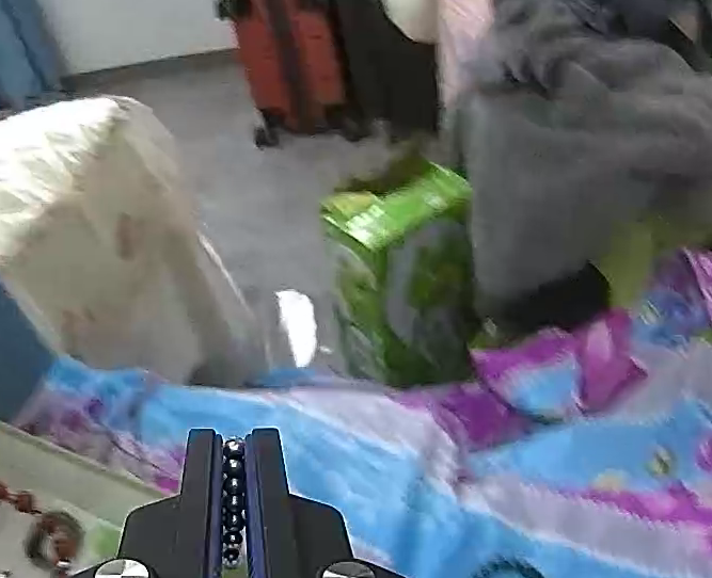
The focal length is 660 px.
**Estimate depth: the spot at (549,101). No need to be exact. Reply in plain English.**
The depth is 0.64 metres.

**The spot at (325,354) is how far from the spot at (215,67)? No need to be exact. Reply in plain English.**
Just about 1.47 metres.

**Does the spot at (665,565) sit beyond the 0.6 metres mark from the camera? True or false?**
false

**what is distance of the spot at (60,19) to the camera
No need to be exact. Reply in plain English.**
2.17 metres from the camera.

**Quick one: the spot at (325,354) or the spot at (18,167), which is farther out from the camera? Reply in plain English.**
That's the spot at (325,354).

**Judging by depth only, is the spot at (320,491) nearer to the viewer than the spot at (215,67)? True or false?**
true

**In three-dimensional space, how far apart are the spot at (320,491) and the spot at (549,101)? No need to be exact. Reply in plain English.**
Just about 0.44 metres.

